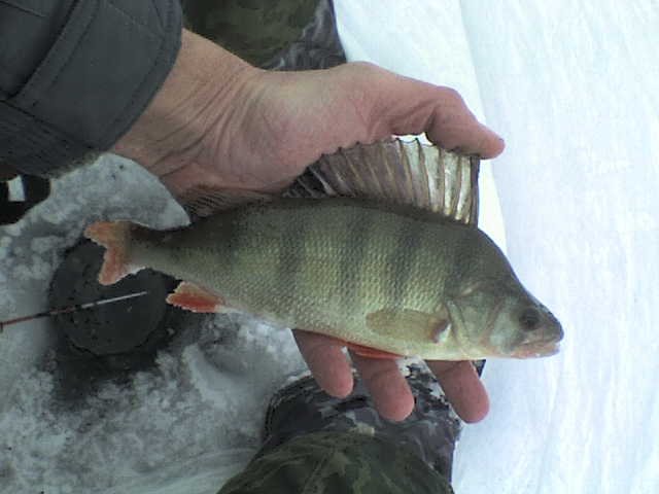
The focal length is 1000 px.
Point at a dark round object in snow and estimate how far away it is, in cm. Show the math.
Position in the image: (108, 316)
Opposite edges: (51, 282), (161, 324)
Apparent size = √((161 - 51)² + (324 - 282)²) = 118 px
Physical size ≈ 12.5 cm
Distance = focal length · physical size / apparent size = 1000 · 12.5 / 118 = 105.9 cm
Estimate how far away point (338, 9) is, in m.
1.157
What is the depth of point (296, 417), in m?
1.054
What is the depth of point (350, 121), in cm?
89.4
